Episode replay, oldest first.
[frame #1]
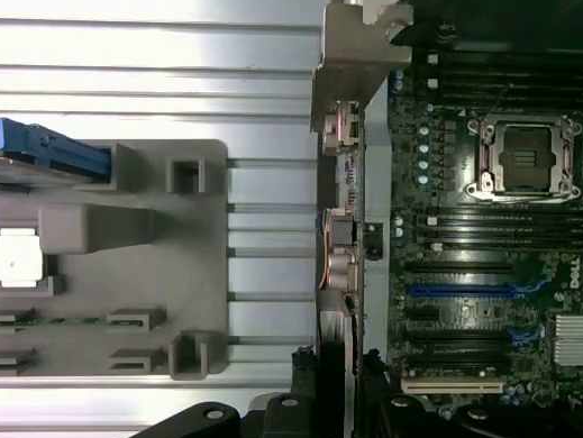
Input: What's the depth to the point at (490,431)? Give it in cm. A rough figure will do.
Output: 9
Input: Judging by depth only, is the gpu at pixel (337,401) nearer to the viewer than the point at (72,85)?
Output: yes
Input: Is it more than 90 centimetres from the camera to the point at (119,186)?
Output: no
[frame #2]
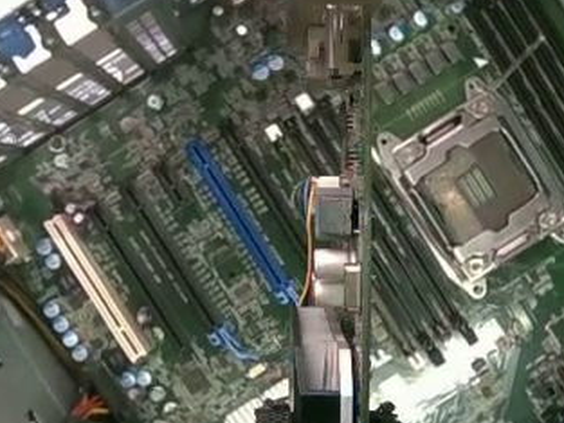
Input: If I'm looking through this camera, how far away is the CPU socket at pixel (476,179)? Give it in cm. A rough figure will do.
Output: 38
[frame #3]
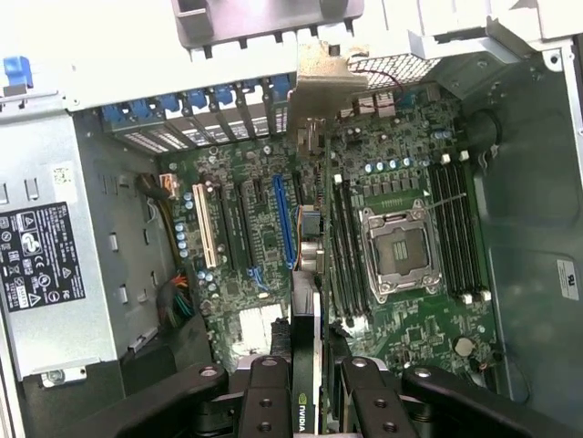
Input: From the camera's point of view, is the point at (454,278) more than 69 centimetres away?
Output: no
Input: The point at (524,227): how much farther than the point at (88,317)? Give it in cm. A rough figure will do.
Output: 8
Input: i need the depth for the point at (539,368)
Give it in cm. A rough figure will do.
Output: 33
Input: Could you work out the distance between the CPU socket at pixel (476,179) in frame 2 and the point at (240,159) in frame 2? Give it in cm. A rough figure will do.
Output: 13
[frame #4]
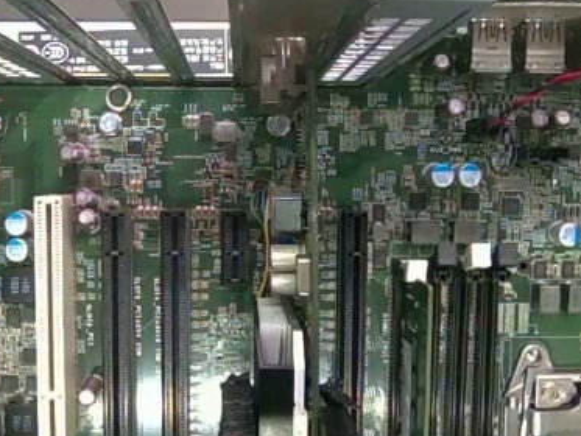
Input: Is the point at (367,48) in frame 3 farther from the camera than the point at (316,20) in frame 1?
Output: no
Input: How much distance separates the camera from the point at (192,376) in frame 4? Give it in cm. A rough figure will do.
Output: 22
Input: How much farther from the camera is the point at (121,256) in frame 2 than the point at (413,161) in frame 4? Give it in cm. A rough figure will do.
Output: 15
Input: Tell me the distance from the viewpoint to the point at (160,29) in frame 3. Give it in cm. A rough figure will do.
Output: 39
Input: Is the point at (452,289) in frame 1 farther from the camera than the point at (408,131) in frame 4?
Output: yes
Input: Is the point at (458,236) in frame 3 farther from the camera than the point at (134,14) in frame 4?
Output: yes
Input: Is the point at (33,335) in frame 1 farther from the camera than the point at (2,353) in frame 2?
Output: yes
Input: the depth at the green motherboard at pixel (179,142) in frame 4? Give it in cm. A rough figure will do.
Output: 21
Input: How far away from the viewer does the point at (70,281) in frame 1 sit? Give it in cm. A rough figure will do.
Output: 40
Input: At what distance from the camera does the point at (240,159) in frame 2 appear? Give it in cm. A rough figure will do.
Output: 37
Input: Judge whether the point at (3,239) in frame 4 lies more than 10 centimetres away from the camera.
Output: yes
